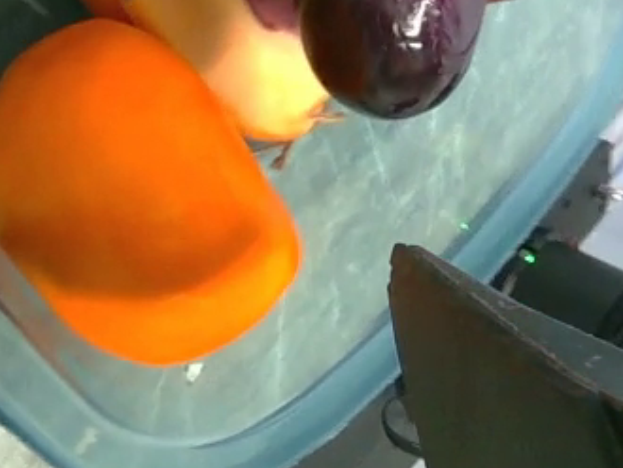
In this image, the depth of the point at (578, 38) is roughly 40.9 cm.
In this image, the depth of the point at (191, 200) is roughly 14.4 cm.
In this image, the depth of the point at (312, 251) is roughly 31.3 cm.
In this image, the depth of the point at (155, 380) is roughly 27.6 cm.
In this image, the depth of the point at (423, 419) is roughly 13.2 cm.
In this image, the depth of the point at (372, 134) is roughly 30.9 cm.
